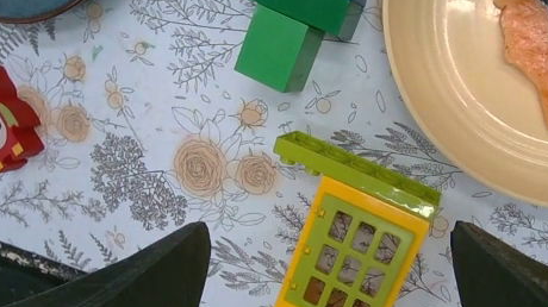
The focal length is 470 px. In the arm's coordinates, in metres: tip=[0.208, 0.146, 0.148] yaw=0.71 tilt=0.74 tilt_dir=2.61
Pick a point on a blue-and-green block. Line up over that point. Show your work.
Blue-and-green block: pixel (279, 51)
Where the gripper would land: (398, 165)
Error right in the picture ≈ -0.060 m
Error up in the picture ≈ 0.066 m
Picture right, in the arm's axes = (cos(yaw), sin(yaw)) = (cos(0.71), sin(0.71)) = (0.758, 0.652)
Picture up, in the arm's axes = (-sin(yaw), cos(yaw)) = (-0.652, 0.758)
Move = error right × picture right + error up × picture up = -0.060 × (0.758, 0.652) + 0.066 × (-0.652, 0.758) = (-0.089, 0.011) m
Target = tip + move = (0.208, 0.146) + (-0.089, 0.011) = (0.119, 0.157) m
Distance to move = √((-0.089)² + 0.011²) = 0.090 m
Lined up before the move (within 0.02 m)? 0.090 ≥ 0.02, so no
